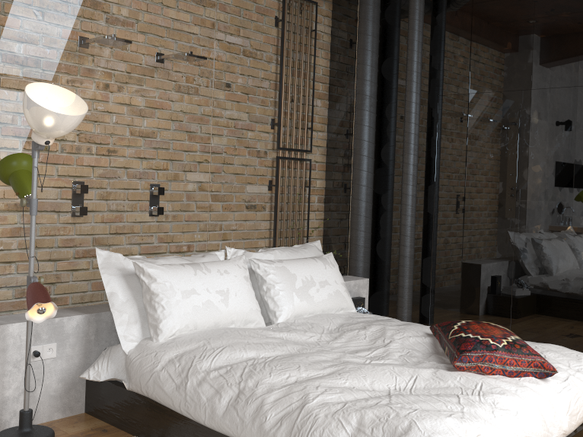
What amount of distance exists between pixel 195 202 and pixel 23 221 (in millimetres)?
1199

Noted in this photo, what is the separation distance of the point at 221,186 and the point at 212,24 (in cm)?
101

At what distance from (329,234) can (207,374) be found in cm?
231

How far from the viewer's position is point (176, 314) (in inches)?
131

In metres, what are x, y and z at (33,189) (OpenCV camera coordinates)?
(-1.14, -0.13, 3.05)

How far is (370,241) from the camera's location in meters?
6.07

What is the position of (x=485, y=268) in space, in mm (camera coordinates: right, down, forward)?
(1580, 405, 5424)

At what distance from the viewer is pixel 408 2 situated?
5.91m

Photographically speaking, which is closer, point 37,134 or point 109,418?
point 37,134

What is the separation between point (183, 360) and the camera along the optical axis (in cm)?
308

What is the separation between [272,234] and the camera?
4645mm

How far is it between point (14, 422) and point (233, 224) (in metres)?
1.72

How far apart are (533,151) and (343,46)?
1677 millimetres

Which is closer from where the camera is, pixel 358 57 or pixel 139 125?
pixel 139 125

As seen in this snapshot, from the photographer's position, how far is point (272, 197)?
15.2 ft

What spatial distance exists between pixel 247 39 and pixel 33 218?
1.95 meters

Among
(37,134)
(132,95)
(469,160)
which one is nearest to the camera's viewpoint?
(37,134)

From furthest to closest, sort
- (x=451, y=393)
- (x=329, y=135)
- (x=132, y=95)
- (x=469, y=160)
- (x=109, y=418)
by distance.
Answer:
(x=469, y=160)
(x=329, y=135)
(x=132, y=95)
(x=109, y=418)
(x=451, y=393)

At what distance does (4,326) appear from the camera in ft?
10.4

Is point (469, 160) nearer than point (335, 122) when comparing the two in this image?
No

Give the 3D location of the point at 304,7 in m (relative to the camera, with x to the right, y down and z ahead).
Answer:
(0.09, -1.50, 4.74)

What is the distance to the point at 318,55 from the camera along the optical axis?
16.0 ft

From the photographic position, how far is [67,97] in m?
3.05
